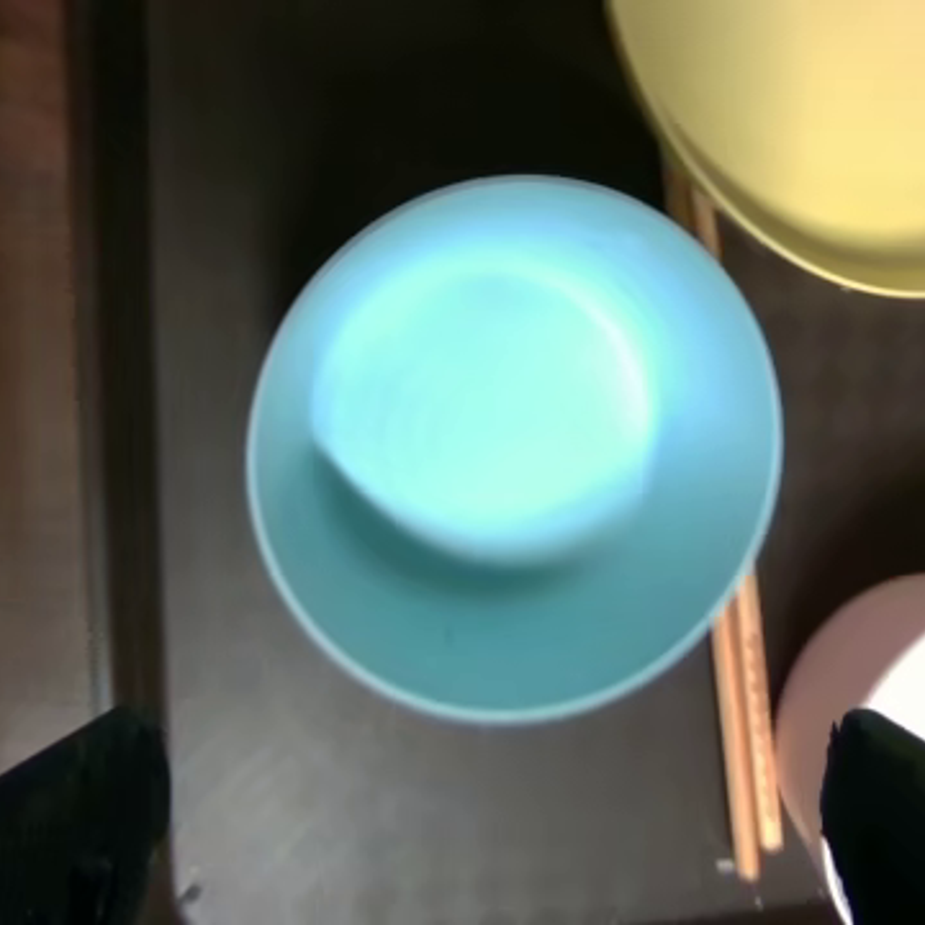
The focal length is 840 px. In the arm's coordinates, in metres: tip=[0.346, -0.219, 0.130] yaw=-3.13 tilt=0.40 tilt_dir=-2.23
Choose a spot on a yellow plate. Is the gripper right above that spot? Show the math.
Yellow plate: pixel (921, 137)
Spot straight below the gripper: (358, 528)
Offset right in the image ≈ 0.161 m
Offset up in the image ≈ 0.106 m
Image right, in the arm's axes = (cos(yaw), sin(yaw)) = (cos(-3.13), sin(-3.13)) = (-1.000, -0.012)
Image up, in the arm's axes = (-sin(yaw), cos(yaw)) = (0.012, -1.000)
Move = offset right × image right + offset up × image up = 0.161 × (-1.000, -0.012) + 0.106 × (0.012, -1.000) = (-0.160, -0.108) m
Target = tip + move = (0.346, -0.219) + (-0.160, -0.108) = (0.186, -0.327) m
Length of the move = √((-0.160)² + (-0.108)²) = 0.193 m
Lined up (within 0.02 m)? 0.193 ≥ 0.02, so no
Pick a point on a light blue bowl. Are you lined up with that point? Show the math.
Light blue bowl: pixel (515, 420)
Spot straight below the gripper: (358, 528)
Offset right in the image ≈ 0.042 m
Offset up in the image ≈ 0.027 m
Image right, in the arm's axes = (cos(yaw), sin(yaw)) = (cos(-3.13), sin(-3.13)) = (-1.000, -0.012)
Image up, in the arm's axes = (-sin(yaw), cos(yaw)) = (0.012, -1.000)
Move = offset right × image right + offset up × image up = 0.042 × (-1.000, -0.012) + 0.027 × (0.012, -1.000) = (-0.042, -0.028) m
Target = tip + move = (0.346, -0.219) + (-0.042, -0.028) = (0.304, -0.247) m
Length of the move = √((-0.042)² + (-0.028)²) = 0.050 m
Lined up (within 0.02 m)? 0.050 ≥ 0.02, so no
